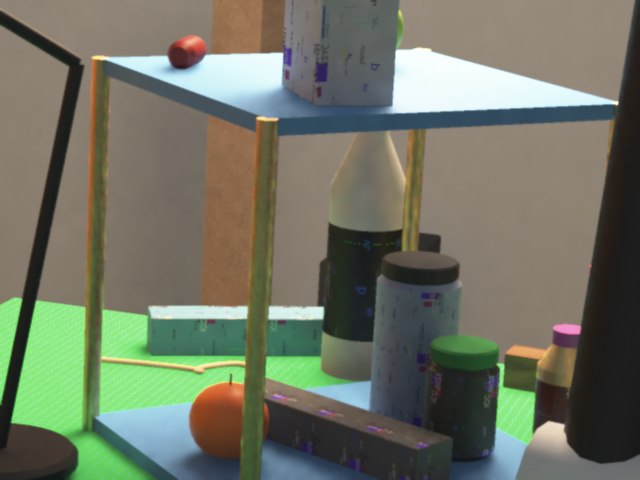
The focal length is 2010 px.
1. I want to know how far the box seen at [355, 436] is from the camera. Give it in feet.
It's about 5.4 ft away.
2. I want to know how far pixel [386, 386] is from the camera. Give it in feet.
It's about 5.8 ft away.
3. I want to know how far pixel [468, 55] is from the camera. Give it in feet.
It's about 16.5 ft away.
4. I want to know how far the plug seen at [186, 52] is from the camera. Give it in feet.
It's about 5.4 ft away.
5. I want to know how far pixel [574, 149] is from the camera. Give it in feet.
It's about 16.6 ft away.
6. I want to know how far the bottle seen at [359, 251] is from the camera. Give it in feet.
It's about 6.3 ft away.
